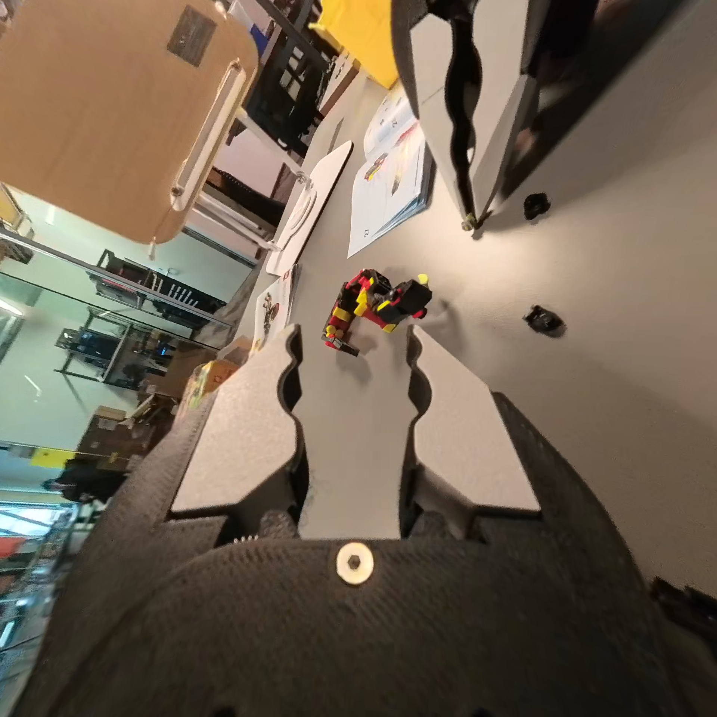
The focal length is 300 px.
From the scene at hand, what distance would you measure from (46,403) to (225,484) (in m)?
6.373

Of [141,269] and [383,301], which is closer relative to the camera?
[383,301]

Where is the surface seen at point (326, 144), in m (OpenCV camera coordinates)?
(-0.061, -0.407, 0.572)

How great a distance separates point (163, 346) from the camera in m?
4.947

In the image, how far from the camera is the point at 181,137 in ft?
1.306

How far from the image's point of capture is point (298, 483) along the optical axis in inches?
2.84

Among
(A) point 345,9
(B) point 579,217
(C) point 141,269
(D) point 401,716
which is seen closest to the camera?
(D) point 401,716

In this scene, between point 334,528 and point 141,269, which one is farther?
point 141,269

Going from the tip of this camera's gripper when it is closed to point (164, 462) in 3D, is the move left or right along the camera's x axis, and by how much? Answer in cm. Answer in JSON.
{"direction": "left", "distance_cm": 4.6}

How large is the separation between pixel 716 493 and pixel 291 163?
598 mm

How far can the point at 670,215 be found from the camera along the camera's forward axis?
0.368 feet

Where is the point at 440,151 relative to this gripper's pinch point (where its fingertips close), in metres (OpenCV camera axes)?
(0.048, -0.105, 0.023)

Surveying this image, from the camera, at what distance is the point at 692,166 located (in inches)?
4.41

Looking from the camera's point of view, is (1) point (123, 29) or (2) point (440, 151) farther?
(1) point (123, 29)

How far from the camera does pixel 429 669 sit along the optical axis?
0.040m

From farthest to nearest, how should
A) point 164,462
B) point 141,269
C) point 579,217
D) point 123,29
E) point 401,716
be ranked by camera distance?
point 141,269 → point 123,29 → point 579,217 → point 164,462 → point 401,716

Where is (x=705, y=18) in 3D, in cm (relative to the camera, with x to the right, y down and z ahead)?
(14.7, -14.4, 12.7)

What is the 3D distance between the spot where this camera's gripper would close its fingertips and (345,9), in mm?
423

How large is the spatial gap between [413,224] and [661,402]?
0.198m

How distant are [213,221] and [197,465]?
4636mm

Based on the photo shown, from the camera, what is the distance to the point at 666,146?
0.398 ft

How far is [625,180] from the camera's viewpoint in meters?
0.129

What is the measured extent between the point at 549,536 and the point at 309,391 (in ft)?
0.768

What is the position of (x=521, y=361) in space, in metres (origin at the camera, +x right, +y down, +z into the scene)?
(0.073, 0.001, 0.135)

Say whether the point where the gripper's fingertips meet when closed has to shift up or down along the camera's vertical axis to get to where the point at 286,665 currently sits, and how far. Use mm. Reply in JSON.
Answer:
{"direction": "down", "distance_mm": 56}

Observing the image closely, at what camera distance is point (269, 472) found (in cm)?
6.9

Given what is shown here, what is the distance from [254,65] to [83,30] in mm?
197
